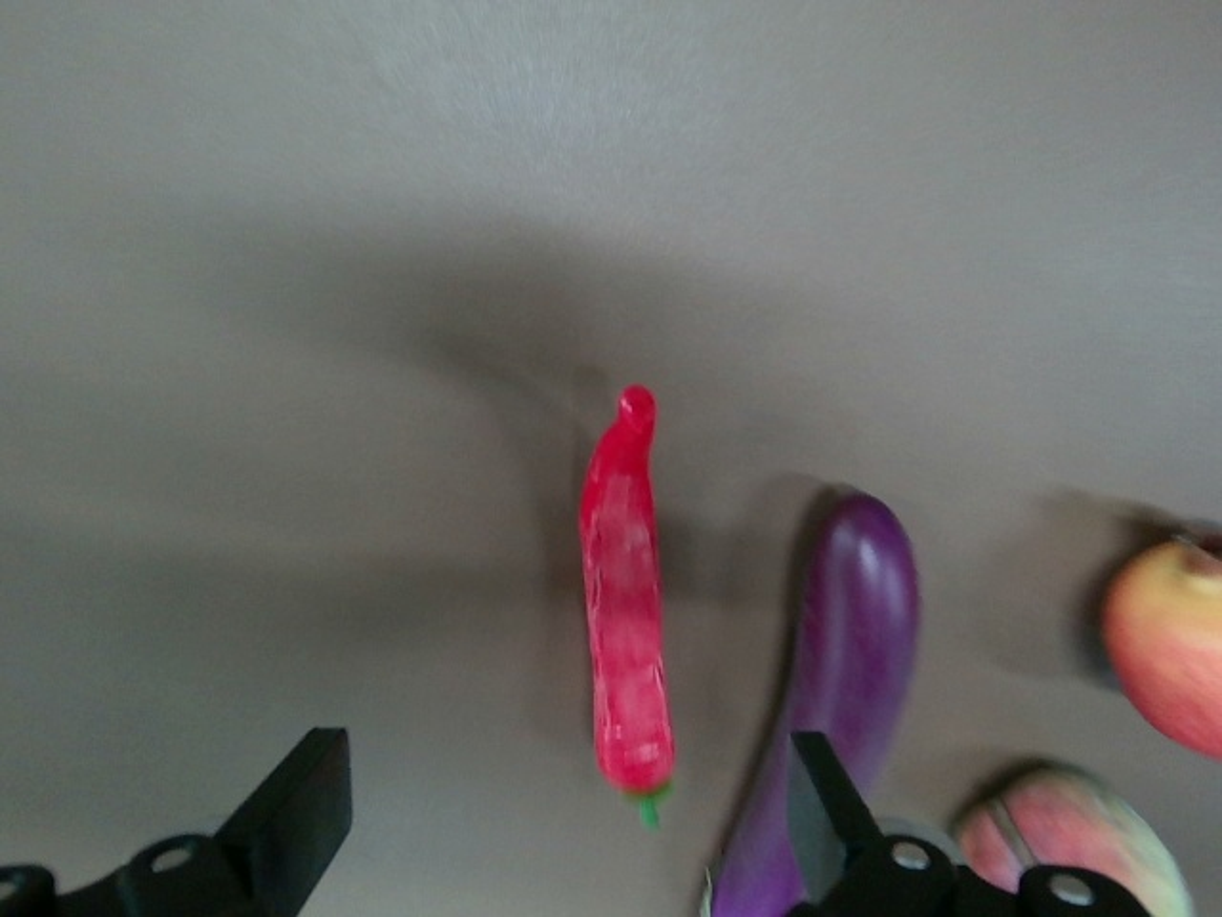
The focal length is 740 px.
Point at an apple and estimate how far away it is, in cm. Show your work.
Pixel: (1169, 640)
Edge pixels: (1161, 543), (1161, 732)
Apparent span = 732 - 543 = 189 px
True span: about 6.9 cm
Distance from the camera = focal length * true span / apparent span = 740 * 6.9 / 189 = 27.0 cm
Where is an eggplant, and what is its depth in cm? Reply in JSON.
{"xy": [841, 688], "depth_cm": 25.5}
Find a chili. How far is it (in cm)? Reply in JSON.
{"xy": [629, 602], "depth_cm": 24.1}
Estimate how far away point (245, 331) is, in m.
0.22
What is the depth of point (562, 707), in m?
0.28
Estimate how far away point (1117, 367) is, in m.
0.26
